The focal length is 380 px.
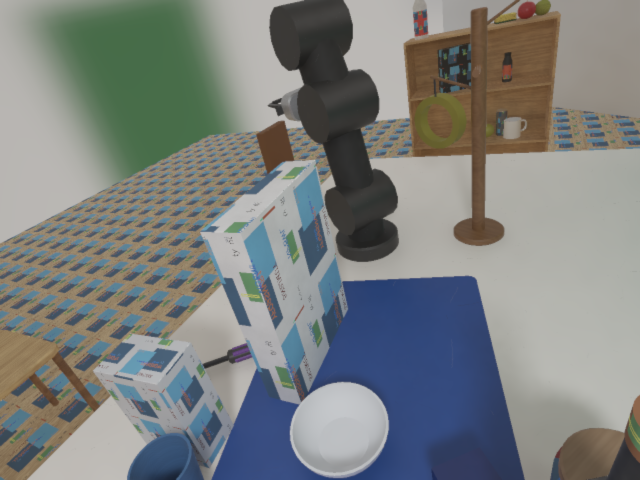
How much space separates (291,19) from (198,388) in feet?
1.898

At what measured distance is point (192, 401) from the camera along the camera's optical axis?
0.454 m

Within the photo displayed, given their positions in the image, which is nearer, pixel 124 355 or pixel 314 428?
pixel 124 355

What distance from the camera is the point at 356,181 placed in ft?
2.462

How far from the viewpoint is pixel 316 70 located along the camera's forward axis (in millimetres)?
670

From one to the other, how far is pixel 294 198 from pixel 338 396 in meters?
0.270

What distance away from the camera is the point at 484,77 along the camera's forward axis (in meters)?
0.643

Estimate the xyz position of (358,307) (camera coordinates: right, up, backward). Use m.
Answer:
(0.069, -0.122, -0.687)

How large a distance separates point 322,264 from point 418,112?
0.412 metres

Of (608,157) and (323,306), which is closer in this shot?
(323,306)

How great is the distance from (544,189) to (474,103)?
1.242ft

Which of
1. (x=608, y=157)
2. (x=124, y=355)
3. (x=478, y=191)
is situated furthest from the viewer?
(x=608, y=157)

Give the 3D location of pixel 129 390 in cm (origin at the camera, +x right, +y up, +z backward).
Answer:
(-21.8, -17.2, -43.7)

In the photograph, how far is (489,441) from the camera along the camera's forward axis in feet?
1.453

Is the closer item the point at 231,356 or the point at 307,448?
the point at 307,448

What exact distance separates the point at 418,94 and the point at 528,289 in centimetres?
169.9

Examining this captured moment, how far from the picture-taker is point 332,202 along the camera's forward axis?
0.789 metres

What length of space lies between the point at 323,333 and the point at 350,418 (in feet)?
0.439

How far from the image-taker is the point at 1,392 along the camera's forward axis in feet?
4.126

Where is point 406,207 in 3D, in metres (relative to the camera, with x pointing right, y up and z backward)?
(0.221, 0.083, -0.976)

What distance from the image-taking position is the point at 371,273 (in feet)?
2.517

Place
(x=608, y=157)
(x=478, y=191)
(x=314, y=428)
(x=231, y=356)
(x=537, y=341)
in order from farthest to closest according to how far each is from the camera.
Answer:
(x=608, y=157) > (x=478, y=191) > (x=231, y=356) > (x=537, y=341) > (x=314, y=428)

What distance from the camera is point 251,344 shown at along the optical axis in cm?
50.1
